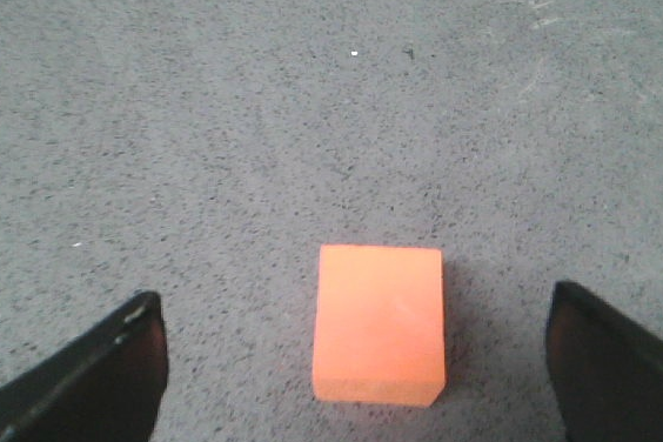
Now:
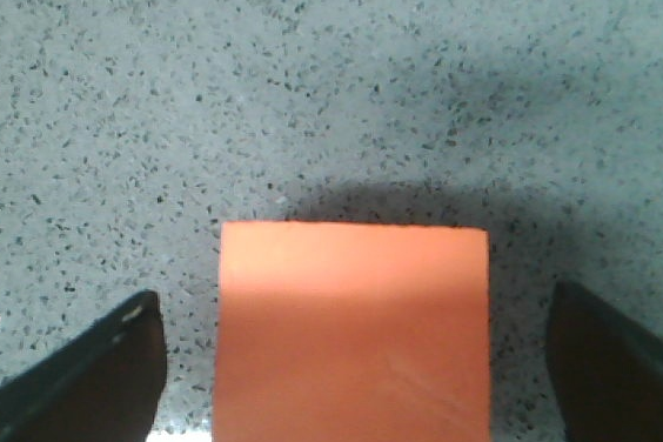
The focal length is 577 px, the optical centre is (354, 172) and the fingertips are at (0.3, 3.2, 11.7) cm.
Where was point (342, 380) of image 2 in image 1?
[374, 314]
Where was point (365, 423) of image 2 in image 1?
[385, 332]
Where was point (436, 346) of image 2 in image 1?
[417, 299]
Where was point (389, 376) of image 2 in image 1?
[396, 312]
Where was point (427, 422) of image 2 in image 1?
[413, 333]
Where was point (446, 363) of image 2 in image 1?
[422, 307]
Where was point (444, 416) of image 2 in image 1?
[421, 330]
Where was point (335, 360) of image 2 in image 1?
[371, 305]
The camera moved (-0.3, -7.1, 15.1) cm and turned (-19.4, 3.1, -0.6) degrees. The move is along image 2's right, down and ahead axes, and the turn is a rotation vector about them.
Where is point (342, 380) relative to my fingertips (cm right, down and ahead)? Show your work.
In image 1: (374, 314)
Lens distortion: small
With the camera's turn undone = (374, 314) rotated by (19.4, -3.1, 0.6) degrees = (342, 116)
Disparity in y = 116 - 380 = -264 px
Pixels from centre = 116 - 172 = -56 px
Depth = (focal length * move down - pixels from centre * move ahead) / disparity = (577 * (-7.1) - (-56) * 15.1) / (-264) = (-4096.7 - (-845.6)) / (-264) = -3251.1 / (-264) = 12.3 cm
Right of the camera = (x - centre x) * depth / focal length = (342 - 354) * 12.3 / 577 = -0.3 cm
Down from the camera = (y - centre y) * depth / focal length = (380 - 172) * 12.3 / 577 = 4.4 cm
From the fingertips = (right, down, depth) - fingertips = (-0.3, 4.4, 12.3) - (0.3, 3.2, 11.7) = (-0.6, 1.2, 0.6) cm
Is that point where the fingertips would close? maybe
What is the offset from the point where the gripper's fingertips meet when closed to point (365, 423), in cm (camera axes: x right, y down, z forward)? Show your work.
In image 1: (385, 332)
Lens distortion: small
With the camera's turn undone = (385, 332) rotated by (19.4, -3.1, 0.6) degrees = (352, 133)
Disparity in y = 133 - 423 = -290 px
Pixels from centre = 133 - 172 = -39 px
Depth = (focal length * move down - pixels from centre * move ahead) / disparity = (577 * (-7.1) - (-39) * 15.1) / (-290) = (-4096.7 - (-588.9)) / (-290) = -3507.8 / (-290) = 12.1 cm
Right of the camera = (x - centre x) * depth / focal length = (365 - 354) * 12.1 / 577 = 0.2 cm
Down from the camera = (y - centre y) * depth / focal length = (423 - 172) * 12.1 / 577 = 5.3 cm
From the fingertips = (right, down, depth) - fingertips = (0.2, 5.3, 12.1) - (0.3, 3.2, 11.7) = (-0.1, 2.1, 0.4) cm
Is that point where the fingertips would close? no
